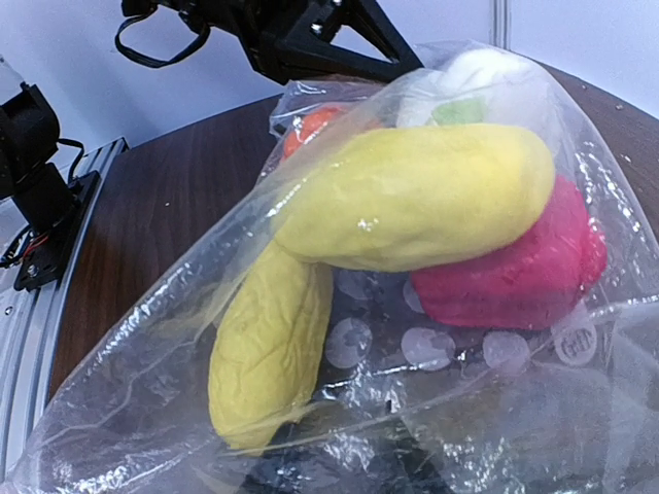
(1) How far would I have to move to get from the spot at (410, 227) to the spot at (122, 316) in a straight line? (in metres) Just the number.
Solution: 0.208
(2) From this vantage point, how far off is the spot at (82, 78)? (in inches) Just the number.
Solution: 15.5
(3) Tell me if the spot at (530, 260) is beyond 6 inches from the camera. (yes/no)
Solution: no
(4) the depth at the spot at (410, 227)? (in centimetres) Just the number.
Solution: 9.8
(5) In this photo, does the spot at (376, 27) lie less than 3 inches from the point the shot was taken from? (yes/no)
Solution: no
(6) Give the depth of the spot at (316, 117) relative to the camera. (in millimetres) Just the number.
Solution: 182
